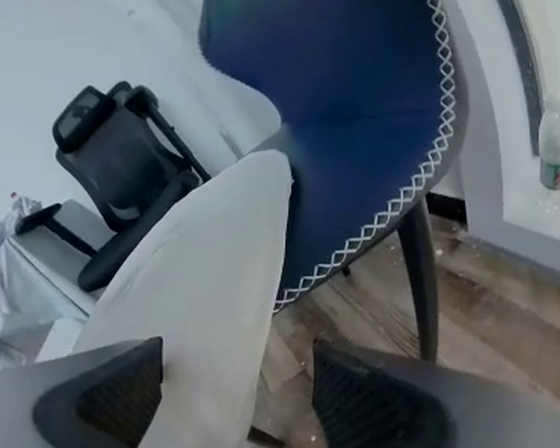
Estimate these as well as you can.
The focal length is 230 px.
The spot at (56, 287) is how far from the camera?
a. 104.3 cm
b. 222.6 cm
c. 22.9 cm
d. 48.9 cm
d
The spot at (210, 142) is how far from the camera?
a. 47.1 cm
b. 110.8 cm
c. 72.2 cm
b
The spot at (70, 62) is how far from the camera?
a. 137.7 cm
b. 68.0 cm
b
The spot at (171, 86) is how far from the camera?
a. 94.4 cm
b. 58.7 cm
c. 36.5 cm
a
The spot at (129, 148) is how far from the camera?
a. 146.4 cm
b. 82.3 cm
b
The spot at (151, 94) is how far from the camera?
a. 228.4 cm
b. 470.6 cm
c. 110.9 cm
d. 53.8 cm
d
